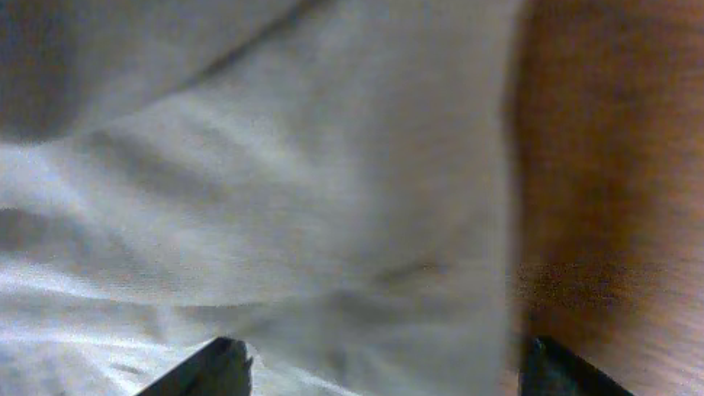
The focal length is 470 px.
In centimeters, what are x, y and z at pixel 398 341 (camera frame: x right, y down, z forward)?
(1.1, 3.4, 11.1)

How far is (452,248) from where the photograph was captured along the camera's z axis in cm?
9.9

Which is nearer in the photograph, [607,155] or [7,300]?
[607,155]

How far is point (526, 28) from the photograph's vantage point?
0.267 ft

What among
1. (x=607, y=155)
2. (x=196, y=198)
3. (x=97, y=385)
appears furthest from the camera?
(x=97, y=385)

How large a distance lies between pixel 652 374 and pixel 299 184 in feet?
0.27

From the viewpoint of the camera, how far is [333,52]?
0.10 m

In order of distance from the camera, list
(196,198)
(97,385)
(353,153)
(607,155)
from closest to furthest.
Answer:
1. (607,155)
2. (353,153)
3. (196,198)
4. (97,385)

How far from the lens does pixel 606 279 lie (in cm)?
8.5

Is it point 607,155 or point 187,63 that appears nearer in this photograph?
point 607,155

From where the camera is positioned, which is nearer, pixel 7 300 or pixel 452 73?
pixel 452 73

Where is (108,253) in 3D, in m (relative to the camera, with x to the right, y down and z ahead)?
(-0.078, 0.018, 0.156)

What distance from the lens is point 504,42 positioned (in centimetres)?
8.4

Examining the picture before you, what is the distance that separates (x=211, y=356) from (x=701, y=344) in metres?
0.09

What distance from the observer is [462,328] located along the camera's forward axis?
0.10m

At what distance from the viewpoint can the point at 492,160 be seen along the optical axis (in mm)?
90

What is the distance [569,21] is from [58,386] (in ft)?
0.74

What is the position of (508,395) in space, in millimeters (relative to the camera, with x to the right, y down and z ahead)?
(34, 43, 101)

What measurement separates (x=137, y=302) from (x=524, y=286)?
12.2 cm

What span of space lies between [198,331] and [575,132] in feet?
0.39

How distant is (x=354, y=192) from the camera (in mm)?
106

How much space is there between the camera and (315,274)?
118 mm

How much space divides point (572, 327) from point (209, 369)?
68 millimetres
